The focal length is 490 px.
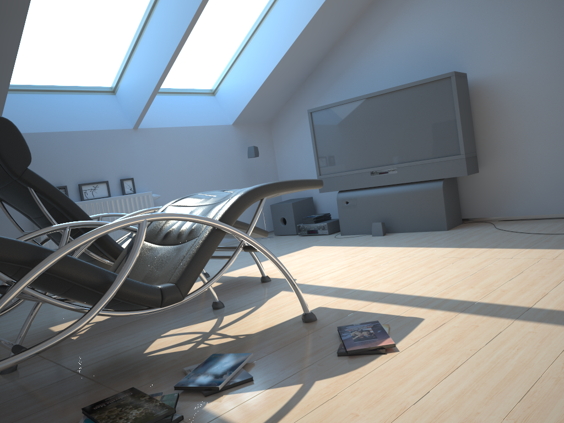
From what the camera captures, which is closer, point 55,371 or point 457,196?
point 55,371

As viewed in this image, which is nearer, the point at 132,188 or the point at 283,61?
the point at 132,188

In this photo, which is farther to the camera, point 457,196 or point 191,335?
point 457,196

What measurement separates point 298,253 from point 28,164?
8.76ft

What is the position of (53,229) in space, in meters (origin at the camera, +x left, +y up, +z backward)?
(1.09, -0.09, -2.34)

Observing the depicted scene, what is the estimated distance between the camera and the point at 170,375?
1998 mm

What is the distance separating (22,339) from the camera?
2.41 meters

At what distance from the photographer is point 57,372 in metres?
2.26

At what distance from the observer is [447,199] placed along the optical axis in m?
4.67

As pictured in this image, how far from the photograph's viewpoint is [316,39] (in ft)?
18.0

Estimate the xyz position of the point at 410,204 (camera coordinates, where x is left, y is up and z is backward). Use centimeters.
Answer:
(-127, 7, -483)

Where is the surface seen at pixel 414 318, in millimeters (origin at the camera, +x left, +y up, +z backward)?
(-607, -491, -2239)

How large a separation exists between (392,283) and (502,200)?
91.3 inches

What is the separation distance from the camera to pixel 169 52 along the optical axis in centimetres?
459

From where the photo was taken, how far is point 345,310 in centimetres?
253

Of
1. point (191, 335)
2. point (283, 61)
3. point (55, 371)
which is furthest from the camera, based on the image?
point (283, 61)

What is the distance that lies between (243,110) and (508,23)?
10.1ft

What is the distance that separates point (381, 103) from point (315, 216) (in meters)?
1.58

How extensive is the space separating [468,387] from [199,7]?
3.77 metres

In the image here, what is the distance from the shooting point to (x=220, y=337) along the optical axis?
2395 mm

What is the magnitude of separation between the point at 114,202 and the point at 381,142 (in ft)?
9.17

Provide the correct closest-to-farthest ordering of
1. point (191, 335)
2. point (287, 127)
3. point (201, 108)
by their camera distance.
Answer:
1. point (191, 335)
2. point (201, 108)
3. point (287, 127)

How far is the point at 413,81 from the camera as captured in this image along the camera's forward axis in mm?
5140
